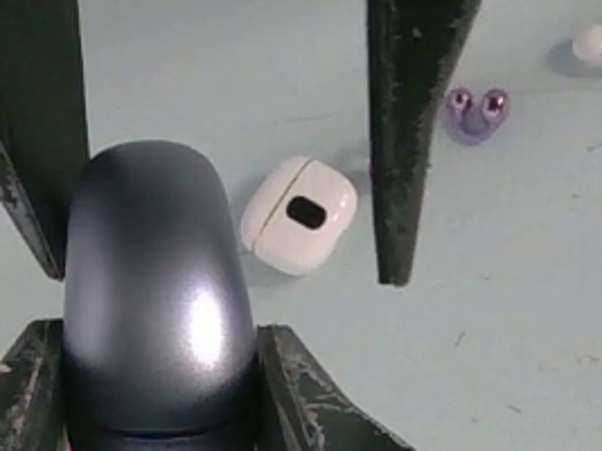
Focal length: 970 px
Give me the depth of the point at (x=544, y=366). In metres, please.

roughly 0.435 m

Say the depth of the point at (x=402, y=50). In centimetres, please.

roughly 12.9 cm

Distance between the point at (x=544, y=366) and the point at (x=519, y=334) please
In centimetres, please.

roughly 1.7 cm

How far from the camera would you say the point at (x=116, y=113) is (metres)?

roughly 0.504 m

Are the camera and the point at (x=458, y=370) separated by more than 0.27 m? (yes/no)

yes

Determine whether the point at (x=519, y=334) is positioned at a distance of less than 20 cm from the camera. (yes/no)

no

